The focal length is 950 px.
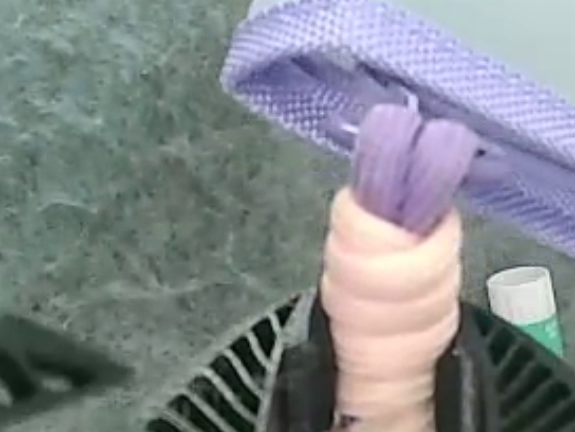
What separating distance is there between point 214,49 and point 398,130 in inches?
6.91

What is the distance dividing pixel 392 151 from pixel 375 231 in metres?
0.011

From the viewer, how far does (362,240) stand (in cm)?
11.1

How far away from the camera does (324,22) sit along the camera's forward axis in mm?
130

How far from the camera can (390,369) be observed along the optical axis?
118mm

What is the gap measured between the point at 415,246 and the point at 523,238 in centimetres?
19.3

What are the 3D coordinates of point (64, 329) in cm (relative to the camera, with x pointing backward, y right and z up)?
(-27.8, -6.0, -3.1)

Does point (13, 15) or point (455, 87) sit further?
point (13, 15)

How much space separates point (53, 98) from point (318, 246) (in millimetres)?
83

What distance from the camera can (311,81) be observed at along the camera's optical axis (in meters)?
0.146

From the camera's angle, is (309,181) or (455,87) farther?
(309,181)

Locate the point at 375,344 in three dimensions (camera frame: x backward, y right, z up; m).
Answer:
(-0.116, 0.011, -0.016)

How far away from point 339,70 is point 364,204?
0.036 meters

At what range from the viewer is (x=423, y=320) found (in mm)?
116

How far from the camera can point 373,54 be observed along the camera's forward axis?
12.9 centimetres

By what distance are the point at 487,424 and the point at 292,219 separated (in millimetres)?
180

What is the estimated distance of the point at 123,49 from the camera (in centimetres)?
26.9

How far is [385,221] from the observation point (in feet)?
0.362

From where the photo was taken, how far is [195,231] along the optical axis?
27.9 cm

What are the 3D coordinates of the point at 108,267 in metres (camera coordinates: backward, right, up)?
(-0.277, -0.048, -0.014)

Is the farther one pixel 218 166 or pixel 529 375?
pixel 218 166
